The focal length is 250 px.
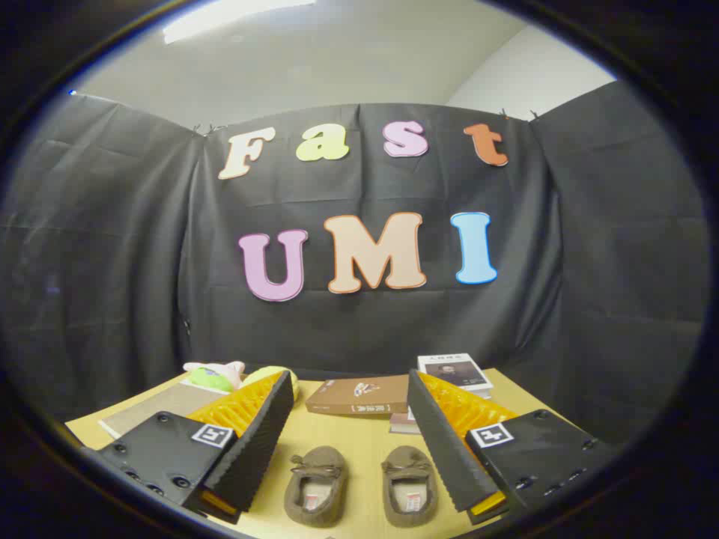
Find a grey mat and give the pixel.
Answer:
(151, 408)

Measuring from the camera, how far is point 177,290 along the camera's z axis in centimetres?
93.5

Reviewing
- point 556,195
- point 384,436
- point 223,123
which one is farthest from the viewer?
point 223,123

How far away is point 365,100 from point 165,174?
3.544 ft

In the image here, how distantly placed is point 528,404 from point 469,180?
95.1cm

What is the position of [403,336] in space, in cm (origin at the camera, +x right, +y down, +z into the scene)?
(16.8, 29.2, 89.5)

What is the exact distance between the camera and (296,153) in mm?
942

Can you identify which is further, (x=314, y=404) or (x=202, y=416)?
(x=314, y=404)

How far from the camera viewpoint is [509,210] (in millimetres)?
869

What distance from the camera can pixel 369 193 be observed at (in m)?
0.919

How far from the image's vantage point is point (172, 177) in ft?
2.883

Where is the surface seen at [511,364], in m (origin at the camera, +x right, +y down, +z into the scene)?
(0.676, 0.476, 0.855)

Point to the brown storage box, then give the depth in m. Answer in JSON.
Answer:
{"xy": [358, 396], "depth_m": 0.552}

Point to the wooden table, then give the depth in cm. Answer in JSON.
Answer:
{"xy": [353, 442], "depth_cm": 41.0}

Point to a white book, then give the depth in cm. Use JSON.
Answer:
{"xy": [454, 372], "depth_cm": 55.6}

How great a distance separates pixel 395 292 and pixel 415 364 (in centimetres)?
34.5

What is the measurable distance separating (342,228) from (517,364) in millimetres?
1015

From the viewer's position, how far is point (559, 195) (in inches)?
31.67

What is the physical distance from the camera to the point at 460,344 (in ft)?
2.861

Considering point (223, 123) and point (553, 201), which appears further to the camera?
point (223, 123)

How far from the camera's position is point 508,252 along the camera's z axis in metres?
0.866
